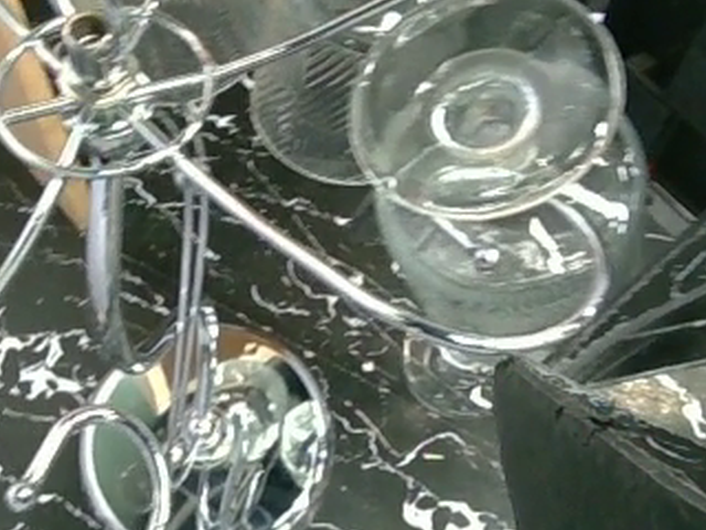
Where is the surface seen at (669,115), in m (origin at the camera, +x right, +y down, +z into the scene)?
(0.088, -0.042, 0.252)

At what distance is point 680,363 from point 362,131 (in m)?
0.125

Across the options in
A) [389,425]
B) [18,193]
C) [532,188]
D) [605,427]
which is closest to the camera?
[605,427]

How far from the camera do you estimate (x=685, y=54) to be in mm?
247

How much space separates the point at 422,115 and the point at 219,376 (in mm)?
343

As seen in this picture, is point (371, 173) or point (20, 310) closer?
point (371, 173)

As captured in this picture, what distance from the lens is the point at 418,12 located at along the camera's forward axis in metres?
0.192

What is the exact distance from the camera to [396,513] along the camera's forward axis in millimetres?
485

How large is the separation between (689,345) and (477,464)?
0.270 metres

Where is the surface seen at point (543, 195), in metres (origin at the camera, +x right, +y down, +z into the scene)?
(0.037, -0.014, 0.175)

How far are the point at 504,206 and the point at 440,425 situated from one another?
1.150 ft

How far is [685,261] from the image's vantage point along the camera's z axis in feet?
0.748

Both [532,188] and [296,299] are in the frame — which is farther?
[296,299]

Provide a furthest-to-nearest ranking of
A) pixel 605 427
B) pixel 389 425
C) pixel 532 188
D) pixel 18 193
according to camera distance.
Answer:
pixel 18 193
pixel 389 425
pixel 532 188
pixel 605 427

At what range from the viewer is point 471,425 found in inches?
20.21

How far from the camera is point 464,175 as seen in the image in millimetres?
183

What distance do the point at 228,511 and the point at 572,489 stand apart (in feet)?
1.235

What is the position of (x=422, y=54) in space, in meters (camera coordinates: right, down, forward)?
(0.015, -0.046, 0.192)

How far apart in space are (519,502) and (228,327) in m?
0.402

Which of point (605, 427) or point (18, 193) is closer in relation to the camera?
point (605, 427)

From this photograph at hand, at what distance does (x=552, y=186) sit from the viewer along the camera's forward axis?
174 mm

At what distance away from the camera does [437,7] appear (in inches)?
7.58

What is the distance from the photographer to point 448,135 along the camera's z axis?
0.186 metres
